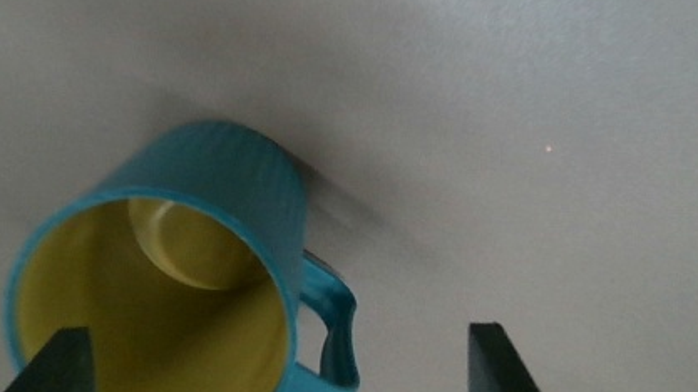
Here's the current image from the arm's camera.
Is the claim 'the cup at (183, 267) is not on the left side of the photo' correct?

No.

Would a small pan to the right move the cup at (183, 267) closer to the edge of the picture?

Yes.

